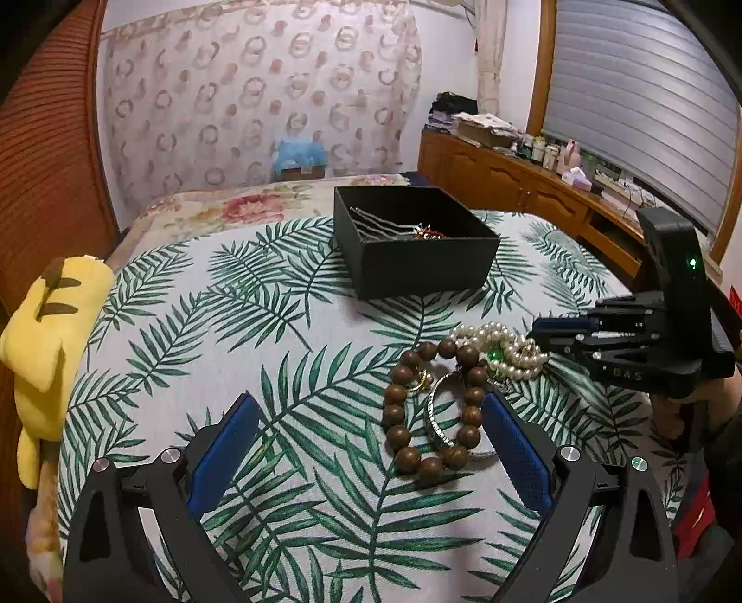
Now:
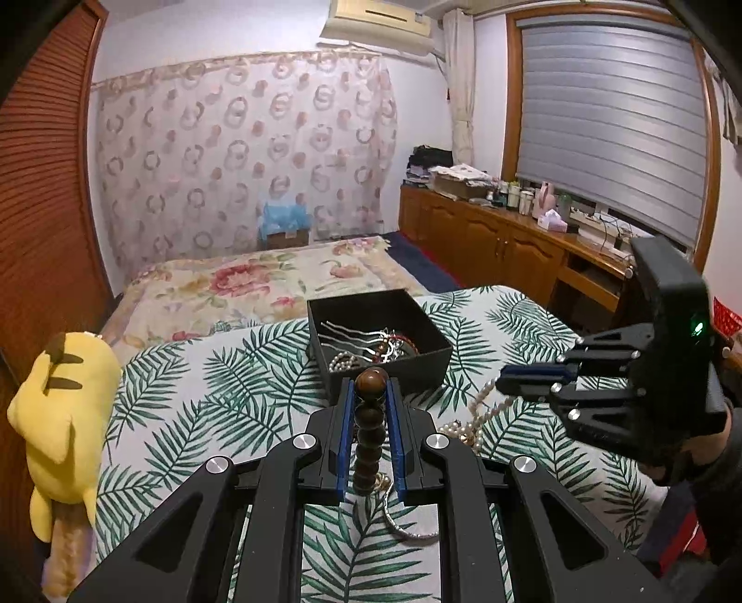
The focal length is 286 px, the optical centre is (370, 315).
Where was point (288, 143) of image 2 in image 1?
[307, 81]
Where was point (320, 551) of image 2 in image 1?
[339, 475]
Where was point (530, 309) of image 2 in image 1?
[563, 240]
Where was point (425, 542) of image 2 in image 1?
[478, 464]
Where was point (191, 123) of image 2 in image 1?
[205, 62]
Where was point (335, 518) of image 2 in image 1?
[361, 428]
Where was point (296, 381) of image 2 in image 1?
[316, 270]
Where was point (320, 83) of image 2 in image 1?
[343, 25]
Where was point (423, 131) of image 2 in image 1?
[447, 79]
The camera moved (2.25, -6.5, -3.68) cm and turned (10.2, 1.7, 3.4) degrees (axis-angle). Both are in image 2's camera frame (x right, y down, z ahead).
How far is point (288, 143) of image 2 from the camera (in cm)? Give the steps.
In image 1: (307, 81)
Lens distortion: too large to triangulate
Depth by eye ~ 171.5 cm
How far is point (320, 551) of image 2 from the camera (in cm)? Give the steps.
In image 1: (339, 475)
Lens distortion: too large to triangulate
Depth by eye ~ 15.5 cm
